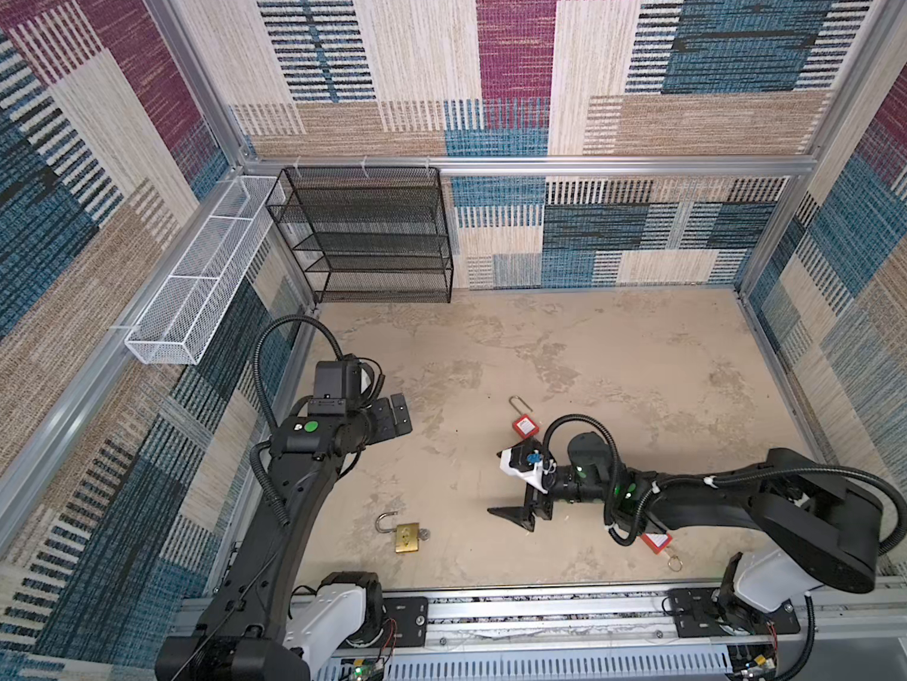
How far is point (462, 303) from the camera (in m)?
1.231
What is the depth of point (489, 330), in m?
1.154
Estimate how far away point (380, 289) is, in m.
1.245
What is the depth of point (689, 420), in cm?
99.2
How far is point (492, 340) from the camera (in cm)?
113.6
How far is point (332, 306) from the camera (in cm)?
119.8
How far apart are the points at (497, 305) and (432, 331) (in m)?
0.186
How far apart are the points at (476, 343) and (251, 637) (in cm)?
78.9
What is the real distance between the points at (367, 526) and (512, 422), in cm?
34.4
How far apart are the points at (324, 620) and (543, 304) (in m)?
0.854
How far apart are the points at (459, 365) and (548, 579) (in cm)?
49.7
